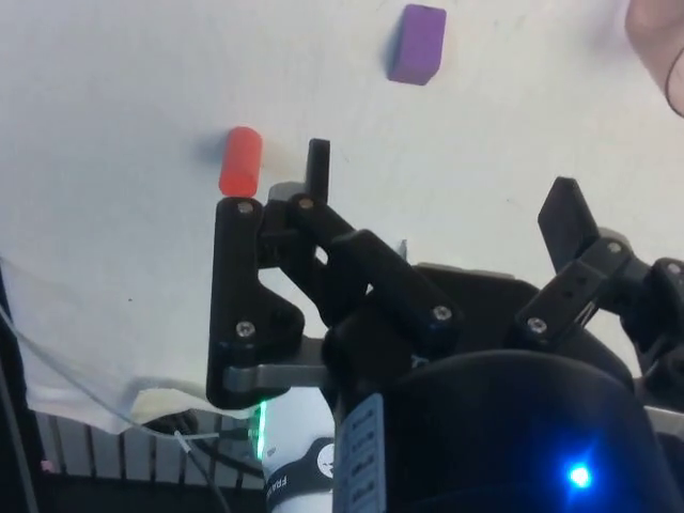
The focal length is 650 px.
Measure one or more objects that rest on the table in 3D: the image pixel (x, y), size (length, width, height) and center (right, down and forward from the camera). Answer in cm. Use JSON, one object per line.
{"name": "purple block", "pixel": [420, 42], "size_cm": [5.0, 3.0, 2.9], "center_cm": [5.3, -14.5, 46.1]}
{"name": "red cylinder", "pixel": [241, 168], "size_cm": [2.8, 2.2, 6.4], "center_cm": [-7.5, -7.6, 50.0]}

